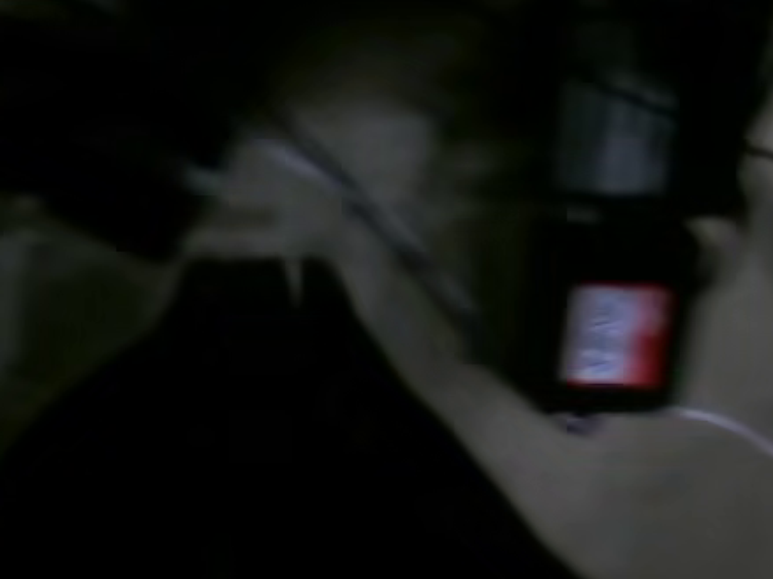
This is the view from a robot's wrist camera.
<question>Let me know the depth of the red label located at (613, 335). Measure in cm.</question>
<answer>That's 60.5 cm.</answer>
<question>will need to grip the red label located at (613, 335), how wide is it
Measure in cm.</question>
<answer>Something like 6.4 cm.</answer>
